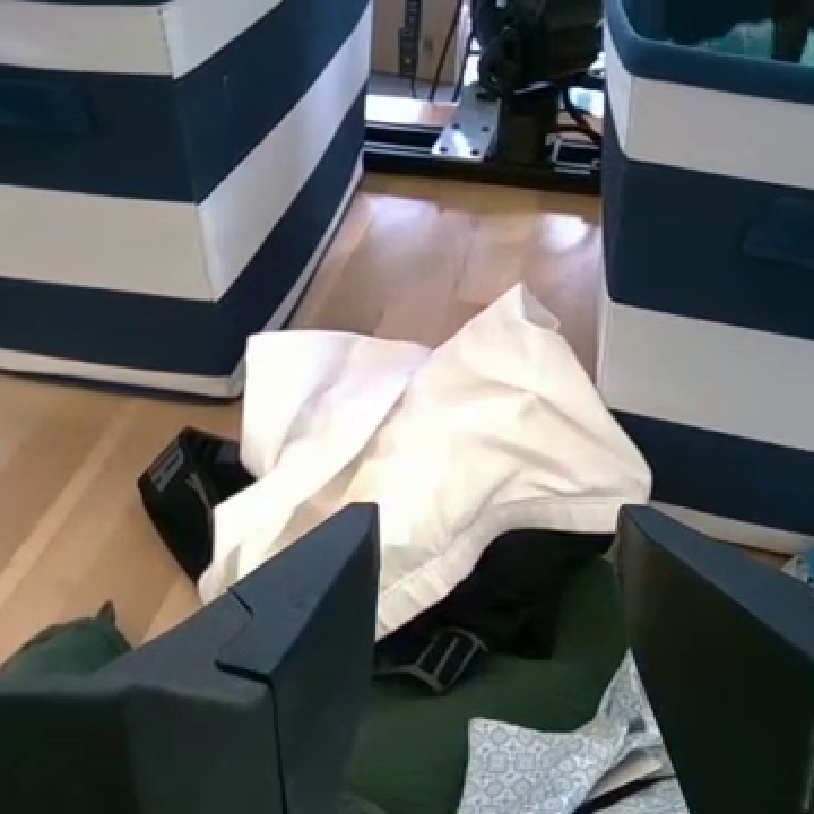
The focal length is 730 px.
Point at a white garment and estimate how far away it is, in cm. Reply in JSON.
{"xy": [462, 433], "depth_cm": 34.1}
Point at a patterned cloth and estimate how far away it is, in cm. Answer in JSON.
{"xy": [537, 772], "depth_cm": 27.8}
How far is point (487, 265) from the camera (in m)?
0.62
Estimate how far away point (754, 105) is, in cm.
22.8
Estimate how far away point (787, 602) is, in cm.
7.2
